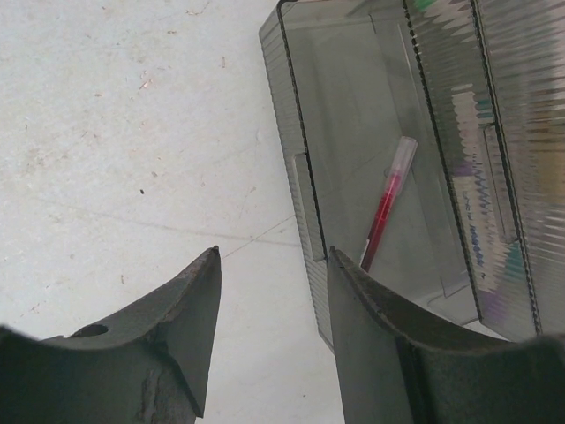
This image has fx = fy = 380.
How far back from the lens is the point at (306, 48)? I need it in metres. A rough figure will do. 0.27 m.
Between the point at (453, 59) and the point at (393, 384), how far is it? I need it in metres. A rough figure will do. 0.20 m.
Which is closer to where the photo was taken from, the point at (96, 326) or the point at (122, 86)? The point at (96, 326).
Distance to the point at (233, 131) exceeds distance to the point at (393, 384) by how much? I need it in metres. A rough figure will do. 0.20 m.
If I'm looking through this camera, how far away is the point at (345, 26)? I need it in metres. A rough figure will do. 0.28 m.
